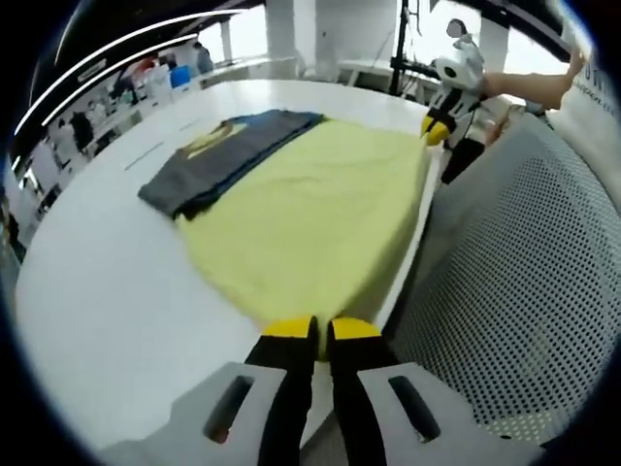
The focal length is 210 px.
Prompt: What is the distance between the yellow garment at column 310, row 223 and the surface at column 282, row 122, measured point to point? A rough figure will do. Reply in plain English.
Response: Straight line: 26 cm.

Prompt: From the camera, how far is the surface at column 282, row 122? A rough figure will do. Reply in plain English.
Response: Roughly 34 cm.

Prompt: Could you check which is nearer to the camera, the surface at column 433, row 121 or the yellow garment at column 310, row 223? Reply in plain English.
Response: Looks like the yellow garment at column 310, row 223.

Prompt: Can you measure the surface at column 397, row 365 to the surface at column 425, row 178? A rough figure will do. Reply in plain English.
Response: Roughly 25 cm in a straight line.

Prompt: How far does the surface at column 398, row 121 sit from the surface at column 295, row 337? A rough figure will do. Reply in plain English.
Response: Just about 46 cm.

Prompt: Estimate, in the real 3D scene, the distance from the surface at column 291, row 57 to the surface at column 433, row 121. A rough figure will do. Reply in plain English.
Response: Somewhere around 335 cm.

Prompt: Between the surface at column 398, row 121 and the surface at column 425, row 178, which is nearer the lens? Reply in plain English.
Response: The surface at column 425, row 178 is in front.

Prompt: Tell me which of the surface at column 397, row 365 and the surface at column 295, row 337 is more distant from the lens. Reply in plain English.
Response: The surface at column 295, row 337 lies farther out.

